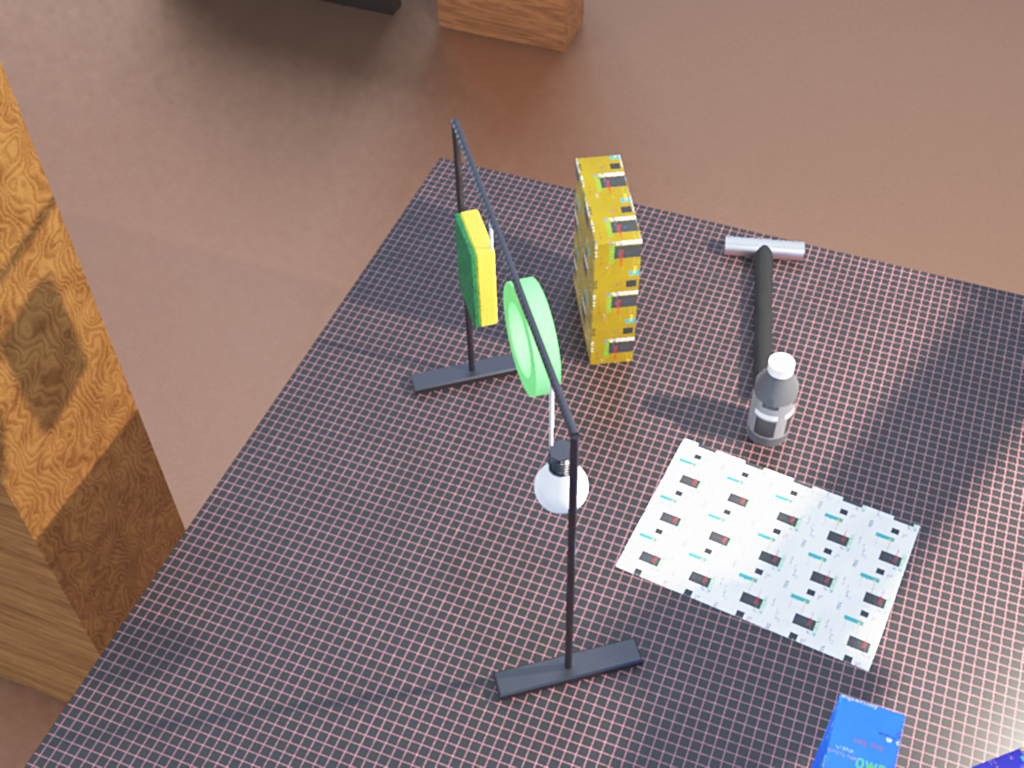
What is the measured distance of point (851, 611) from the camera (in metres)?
1.35

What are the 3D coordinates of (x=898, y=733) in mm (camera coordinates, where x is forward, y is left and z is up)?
(1059, -338, -306)

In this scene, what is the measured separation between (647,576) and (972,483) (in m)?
0.42

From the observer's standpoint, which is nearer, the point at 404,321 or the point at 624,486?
the point at 624,486

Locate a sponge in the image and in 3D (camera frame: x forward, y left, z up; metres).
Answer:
[476,268], at (1.234, 0.036, 0.118)

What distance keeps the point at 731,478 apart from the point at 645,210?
1.652ft

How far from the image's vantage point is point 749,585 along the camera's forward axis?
1.38 m

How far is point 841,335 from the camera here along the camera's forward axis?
1628 millimetres

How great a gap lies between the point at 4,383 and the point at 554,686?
2.503ft

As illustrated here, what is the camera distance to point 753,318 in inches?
65.07

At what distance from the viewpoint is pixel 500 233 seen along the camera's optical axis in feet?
3.82

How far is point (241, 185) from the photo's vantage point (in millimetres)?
3023

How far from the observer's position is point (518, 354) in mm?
1209

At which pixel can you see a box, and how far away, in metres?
[606,258], 1.460 metres

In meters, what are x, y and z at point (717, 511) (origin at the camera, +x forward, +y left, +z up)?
(1.443, -0.245, -0.152)

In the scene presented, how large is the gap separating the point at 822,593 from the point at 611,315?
0.43 meters

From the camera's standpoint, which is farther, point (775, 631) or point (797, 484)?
point (797, 484)

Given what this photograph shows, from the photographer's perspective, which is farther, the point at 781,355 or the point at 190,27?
the point at 190,27

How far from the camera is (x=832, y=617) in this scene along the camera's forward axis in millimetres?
1346
